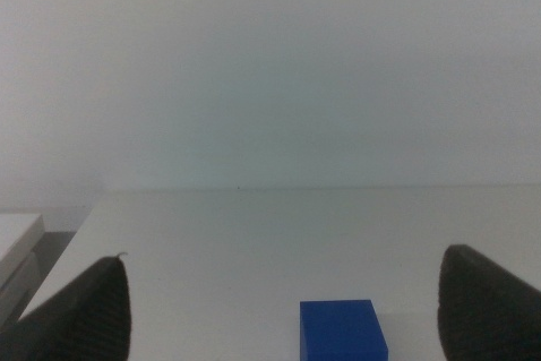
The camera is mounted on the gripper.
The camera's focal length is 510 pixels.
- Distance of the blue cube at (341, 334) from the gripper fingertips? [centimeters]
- 23.4 cm
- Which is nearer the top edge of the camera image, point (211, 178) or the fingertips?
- point (211, 178)
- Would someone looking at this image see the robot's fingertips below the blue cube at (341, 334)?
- no
